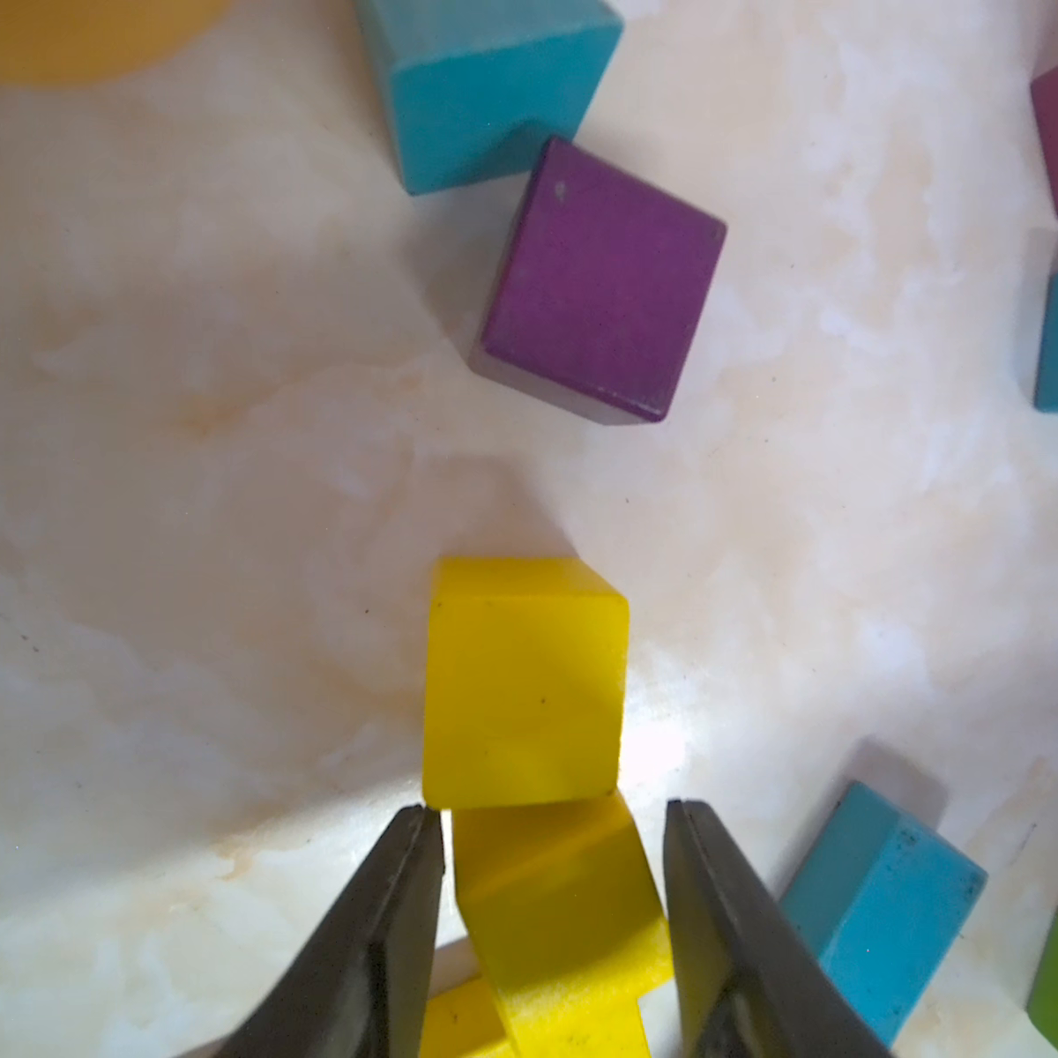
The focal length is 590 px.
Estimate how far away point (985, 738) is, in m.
0.143
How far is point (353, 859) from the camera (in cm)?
11.5
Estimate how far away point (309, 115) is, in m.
0.101
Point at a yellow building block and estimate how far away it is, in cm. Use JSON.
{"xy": [525, 619], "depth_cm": 8.6}
